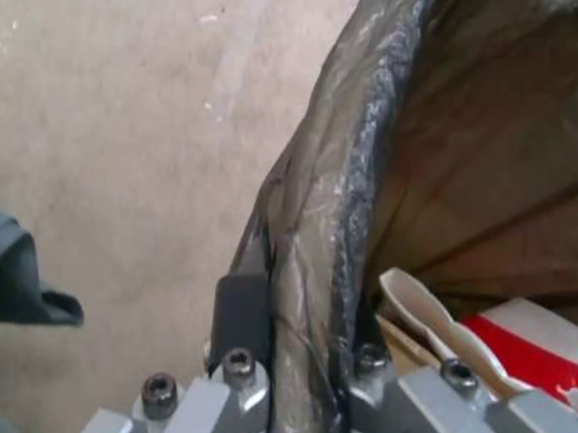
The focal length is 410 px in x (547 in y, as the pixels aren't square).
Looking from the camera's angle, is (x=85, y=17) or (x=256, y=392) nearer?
(x=256, y=392)

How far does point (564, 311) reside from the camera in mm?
236

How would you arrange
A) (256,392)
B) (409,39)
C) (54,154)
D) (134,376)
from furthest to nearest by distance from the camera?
(54,154) → (134,376) → (409,39) → (256,392)

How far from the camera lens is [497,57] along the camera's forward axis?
17.6 centimetres

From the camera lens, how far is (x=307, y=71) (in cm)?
80.0

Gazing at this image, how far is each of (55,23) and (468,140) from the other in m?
0.847

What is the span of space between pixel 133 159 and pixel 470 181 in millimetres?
558

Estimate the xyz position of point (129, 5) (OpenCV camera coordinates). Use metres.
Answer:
(-0.331, -0.329, 0.842)

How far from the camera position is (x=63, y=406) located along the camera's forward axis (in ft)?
1.500

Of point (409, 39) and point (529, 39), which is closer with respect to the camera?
point (409, 39)

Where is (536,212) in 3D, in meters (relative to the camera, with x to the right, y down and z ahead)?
(0.121, -0.001, 0.216)

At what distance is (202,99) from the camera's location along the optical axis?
2.412ft

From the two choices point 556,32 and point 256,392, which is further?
point 556,32

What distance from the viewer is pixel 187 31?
32.37 inches

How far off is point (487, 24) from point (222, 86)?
63.5 centimetres

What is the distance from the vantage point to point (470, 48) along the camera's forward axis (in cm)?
17.0

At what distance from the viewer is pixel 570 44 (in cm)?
17.3

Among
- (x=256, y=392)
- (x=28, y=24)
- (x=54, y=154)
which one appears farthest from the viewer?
(x=28, y=24)

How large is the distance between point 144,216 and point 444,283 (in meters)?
0.467

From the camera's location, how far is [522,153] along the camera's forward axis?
0.665ft

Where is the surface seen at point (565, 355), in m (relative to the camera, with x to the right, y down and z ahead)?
(0.139, 0.053, 0.219)

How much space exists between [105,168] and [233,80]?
0.874 feet

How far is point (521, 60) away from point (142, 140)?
0.602 metres
